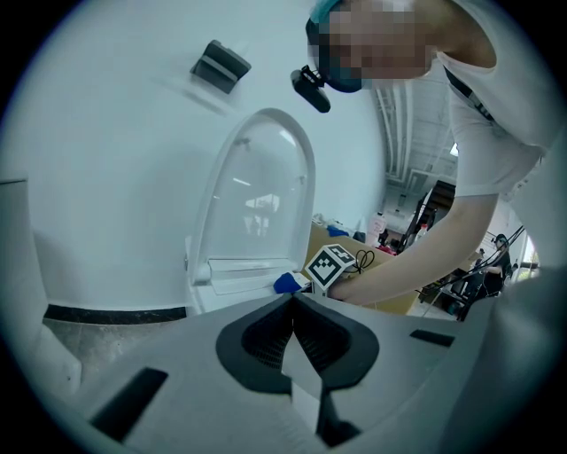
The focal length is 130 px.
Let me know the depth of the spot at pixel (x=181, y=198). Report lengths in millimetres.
366 millimetres
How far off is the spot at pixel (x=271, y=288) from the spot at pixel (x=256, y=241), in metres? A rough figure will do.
0.15 metres
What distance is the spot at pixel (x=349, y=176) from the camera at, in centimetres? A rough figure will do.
126 centimetres
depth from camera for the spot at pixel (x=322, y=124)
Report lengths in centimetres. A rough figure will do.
72 centimetres
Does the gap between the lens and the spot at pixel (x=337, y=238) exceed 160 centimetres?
no
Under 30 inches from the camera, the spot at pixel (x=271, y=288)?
yes
